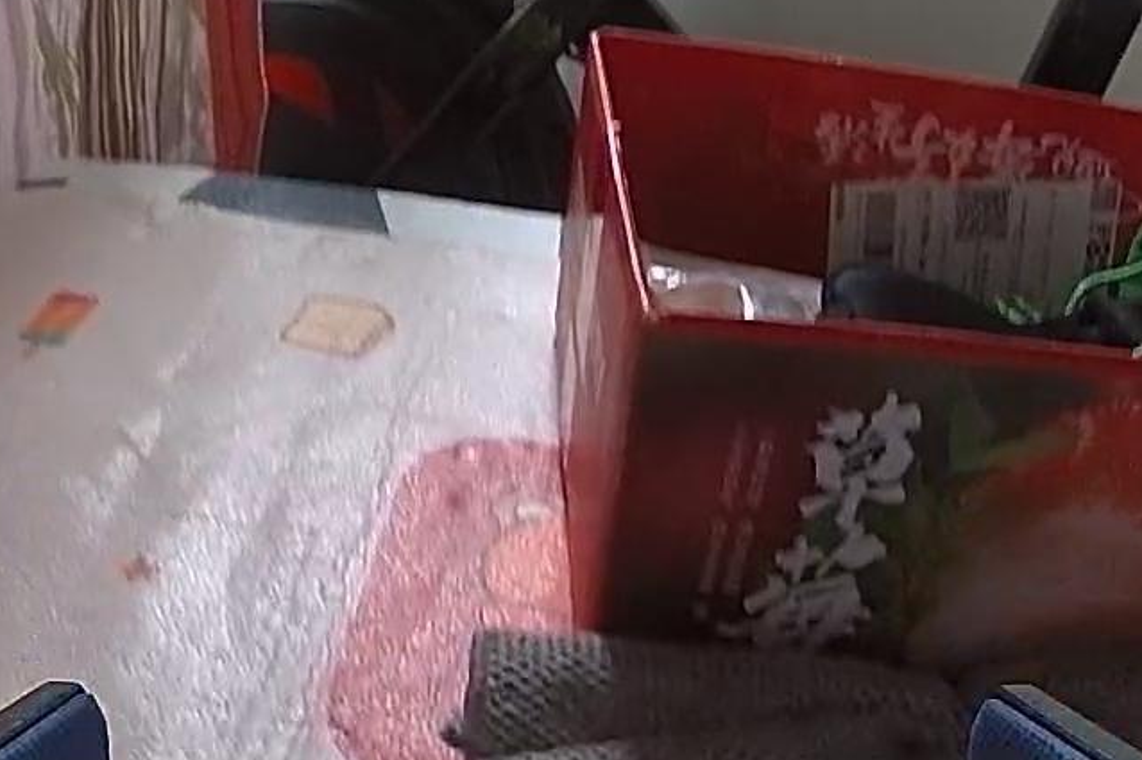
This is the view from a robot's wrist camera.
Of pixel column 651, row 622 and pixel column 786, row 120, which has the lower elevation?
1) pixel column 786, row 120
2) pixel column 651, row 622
2)
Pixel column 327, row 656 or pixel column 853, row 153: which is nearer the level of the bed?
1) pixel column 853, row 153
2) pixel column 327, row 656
2)
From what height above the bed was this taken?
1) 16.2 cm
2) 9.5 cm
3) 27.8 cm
3)
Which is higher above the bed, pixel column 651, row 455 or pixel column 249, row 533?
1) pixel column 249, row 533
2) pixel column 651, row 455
2)
